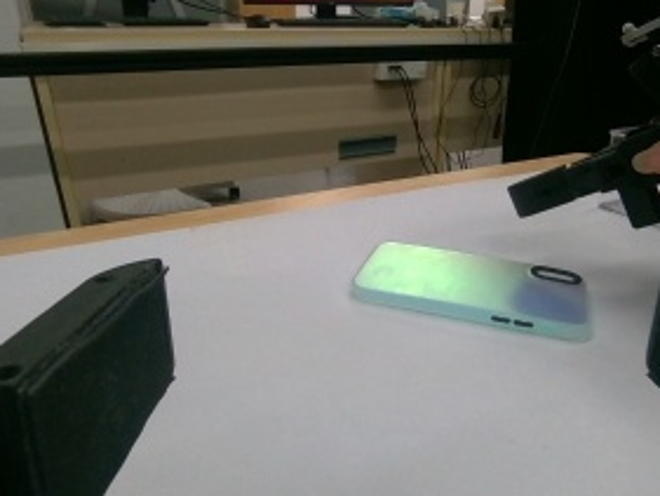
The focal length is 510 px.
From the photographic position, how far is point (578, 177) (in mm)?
300

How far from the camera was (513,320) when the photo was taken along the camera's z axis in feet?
0.967

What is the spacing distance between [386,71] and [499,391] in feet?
4.811

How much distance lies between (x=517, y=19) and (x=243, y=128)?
2.833 ft

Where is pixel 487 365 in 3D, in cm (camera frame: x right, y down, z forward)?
(8.4, 6.2, 26.7)

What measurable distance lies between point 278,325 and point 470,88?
163.4 centimetres

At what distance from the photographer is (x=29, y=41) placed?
46.53 inches

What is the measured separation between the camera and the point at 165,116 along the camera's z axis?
1396 mm

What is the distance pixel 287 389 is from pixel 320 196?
348mm

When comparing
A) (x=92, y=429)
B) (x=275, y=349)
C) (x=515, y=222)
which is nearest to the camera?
(x=92, y=429)

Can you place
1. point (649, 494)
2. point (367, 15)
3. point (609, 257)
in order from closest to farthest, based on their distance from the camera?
point (649, 494), point (609, 257), point (367, 15)

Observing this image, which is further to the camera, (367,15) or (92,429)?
(367,15)

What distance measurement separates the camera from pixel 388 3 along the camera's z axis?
1816 millimetres

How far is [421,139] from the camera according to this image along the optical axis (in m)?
1.741

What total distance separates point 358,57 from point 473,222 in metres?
0.875

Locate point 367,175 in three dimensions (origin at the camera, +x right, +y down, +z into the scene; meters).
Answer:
(0.133, -0.254, 1.775)

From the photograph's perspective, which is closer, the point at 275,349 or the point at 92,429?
the point at 92,429

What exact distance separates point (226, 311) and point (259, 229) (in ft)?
0.428

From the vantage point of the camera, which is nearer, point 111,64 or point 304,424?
point 304,424

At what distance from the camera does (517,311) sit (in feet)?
0.969

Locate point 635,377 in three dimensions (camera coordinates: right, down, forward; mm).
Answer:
(158, 67, 255)

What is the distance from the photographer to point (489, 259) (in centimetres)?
35.6

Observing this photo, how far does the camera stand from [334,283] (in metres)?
0.351
